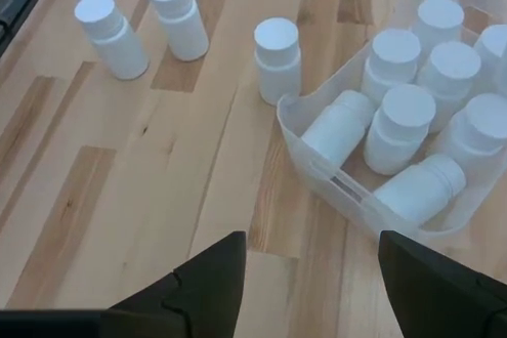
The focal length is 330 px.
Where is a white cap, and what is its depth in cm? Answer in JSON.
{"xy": [277, 31], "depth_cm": 26.5}
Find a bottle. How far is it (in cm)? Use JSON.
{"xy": [111, 35], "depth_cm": 29.8}
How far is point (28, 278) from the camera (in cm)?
26.6
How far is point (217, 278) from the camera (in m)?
0.075
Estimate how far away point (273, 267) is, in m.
0.260
